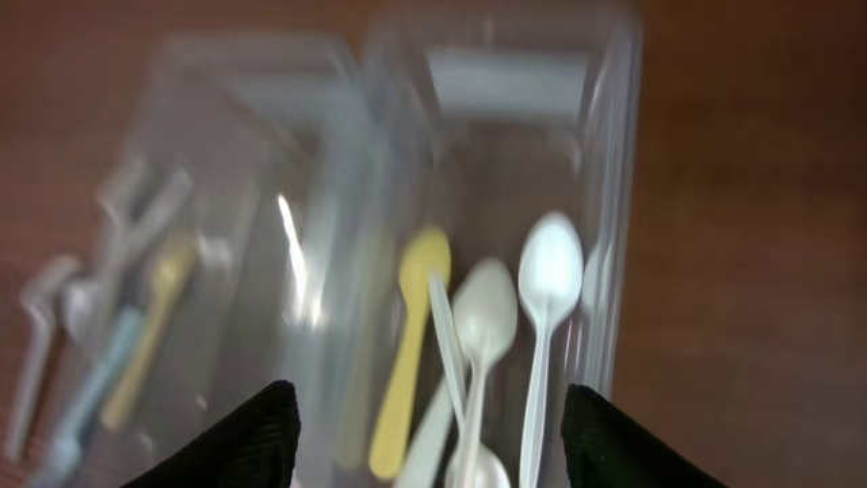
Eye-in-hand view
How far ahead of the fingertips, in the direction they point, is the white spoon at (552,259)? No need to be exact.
16 cm
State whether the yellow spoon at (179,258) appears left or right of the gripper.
left
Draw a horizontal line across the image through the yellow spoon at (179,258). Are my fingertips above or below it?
below
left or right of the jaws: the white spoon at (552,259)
right
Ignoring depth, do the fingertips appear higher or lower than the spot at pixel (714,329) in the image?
lower
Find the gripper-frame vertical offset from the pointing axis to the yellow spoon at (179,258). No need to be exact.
down: 8 cm
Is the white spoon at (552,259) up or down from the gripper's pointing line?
down
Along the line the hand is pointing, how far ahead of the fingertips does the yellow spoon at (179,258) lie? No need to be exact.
24 cm
